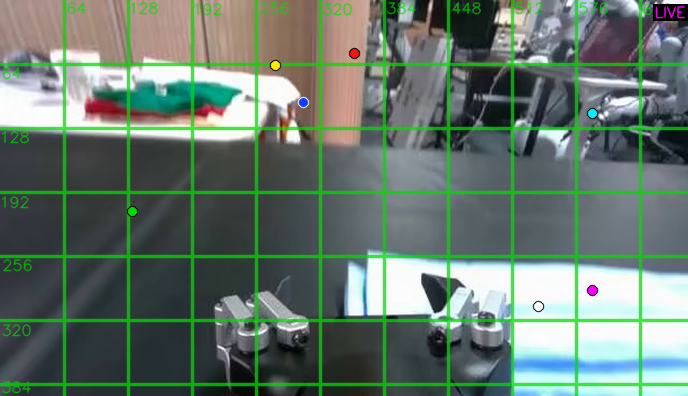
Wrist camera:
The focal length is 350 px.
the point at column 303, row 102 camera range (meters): 1.8
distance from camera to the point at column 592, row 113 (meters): 1.6
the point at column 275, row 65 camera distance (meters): 1.7
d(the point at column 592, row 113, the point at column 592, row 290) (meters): 1.7
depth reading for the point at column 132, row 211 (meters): 0.4
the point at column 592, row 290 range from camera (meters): 0.3
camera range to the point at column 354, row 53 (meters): 1.4
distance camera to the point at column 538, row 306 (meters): 0.3
